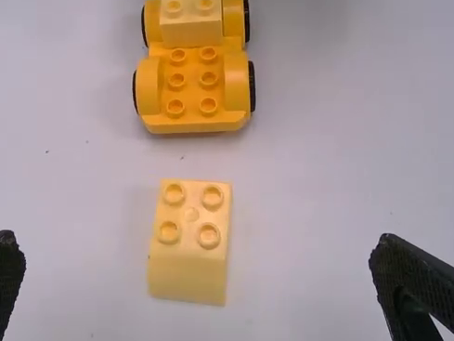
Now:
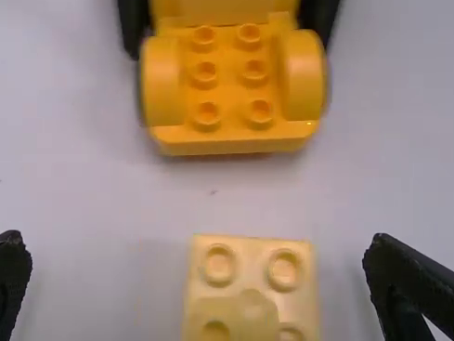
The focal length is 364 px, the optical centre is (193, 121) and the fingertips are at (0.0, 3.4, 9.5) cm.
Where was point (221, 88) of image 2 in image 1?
[187, 90]
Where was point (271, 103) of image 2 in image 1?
[217, 100]
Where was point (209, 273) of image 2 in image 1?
[167, 198]
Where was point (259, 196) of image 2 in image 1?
[211, 159]
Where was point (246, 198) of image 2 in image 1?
[202, 160]
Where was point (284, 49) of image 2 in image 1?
[224, 65]
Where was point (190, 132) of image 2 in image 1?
[165, 118]
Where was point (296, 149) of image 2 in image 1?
[236, 129]
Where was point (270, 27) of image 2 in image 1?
[222, 48]
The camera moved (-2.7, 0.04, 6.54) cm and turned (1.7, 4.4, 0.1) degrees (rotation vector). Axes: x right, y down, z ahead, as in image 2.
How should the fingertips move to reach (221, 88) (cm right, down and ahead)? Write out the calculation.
Same point in image 1: (187, 90)
Lens distortion: small
Corrected for the turn = (187, 90) rotated by (-1.7, -4.4, -0.1) degrees = (159, 101)
Disparity in x = 159 - 221 = -62 px
Pixels from centre = 159 - 193 = -34 px
Depth = (focal length * move right - pixels from centre * move ahead) / disparity = (364 * (-2.7) - (-34) * 6.54) / (-62) = (-982.8 - (-222.36)) / (-62) = -760.44 / (-62) = 12.3 cm
Right of the camera = (x - centre x) * depth / focal length = (221 - 193) * 12.3 / 364 = 0.9 cm
Down from the camera = (y - centre y) * depth / focal length = (88 - 121) * 12.3 / 364 = -1.1 cm
From the fingertips = (right, down, depth) - fingertips = (0.9, -1.1, 12.3) - (0.0, 3.4, 9.5) = (0.9, -4.5, 2.8) cm
Would the fingertips close on that exact spot? no
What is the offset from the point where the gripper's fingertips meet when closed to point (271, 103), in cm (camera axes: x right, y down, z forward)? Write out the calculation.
Same point in image 1: (217, 100)
Lens distortion: small
Corrected for the turn = (217, 100) rotated by (-1.7, -4.4, -0.1) degrees = (189, 111)
Disparity in x = 189 - 271 = -82 px
Pixels from centre = 189 - 193 = -4 px
Depth = (focal length * move right - pixels from centre * move ahead) / disparity = (364 * (-2.7) - (-4) * 6.54) / (-82) = (-982.8 - (-26.16)) / (-82) = -956.64 / (-82) = 11.7 cm
Right of the camera = (x - centre x) * depth / focal length = (271 - 193) * 11.7 / 364 = 2.5 cm
Down from the camera = (y - centre y) * depth / focal length = (103 - 121) * 11.7 / 364 = -0.6 cm
From the fingertips = (right, down, depth) - fingertips = (2.5, -0.6, 11.7) - (0.0, 3.4, 9.5) = (2.5, -4.0, 2.2) cm
Would the fingertips close on that exact spot? no
